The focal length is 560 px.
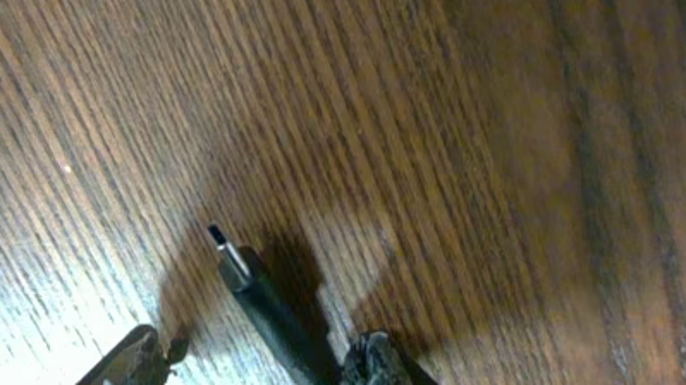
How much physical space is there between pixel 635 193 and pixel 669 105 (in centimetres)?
1.3

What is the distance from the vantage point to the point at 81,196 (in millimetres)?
83

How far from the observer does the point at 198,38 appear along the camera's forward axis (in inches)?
2.96

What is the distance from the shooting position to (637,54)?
0.078 metres

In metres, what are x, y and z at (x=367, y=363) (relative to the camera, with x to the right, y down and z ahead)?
(0.003, 0.027, 0.092)

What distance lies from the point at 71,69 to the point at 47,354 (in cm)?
5.2

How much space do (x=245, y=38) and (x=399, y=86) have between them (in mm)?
23

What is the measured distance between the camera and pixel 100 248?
0.087 meters

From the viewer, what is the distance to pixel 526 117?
3.18 inches

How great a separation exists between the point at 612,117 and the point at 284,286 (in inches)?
2.09

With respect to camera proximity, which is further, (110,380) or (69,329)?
(69,329)

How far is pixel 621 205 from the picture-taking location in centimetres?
8.6

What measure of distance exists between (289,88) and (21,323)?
0.063 m

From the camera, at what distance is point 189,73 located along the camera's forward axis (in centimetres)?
7.7

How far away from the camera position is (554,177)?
0.084 m

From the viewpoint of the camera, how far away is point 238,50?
76 mm

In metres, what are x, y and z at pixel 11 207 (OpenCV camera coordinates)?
(-0.054, 0.003, 0.084)

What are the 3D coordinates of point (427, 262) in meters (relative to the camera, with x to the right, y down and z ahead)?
(0.012, 0.010, 0.089)

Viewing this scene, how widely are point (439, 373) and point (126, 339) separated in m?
0.051
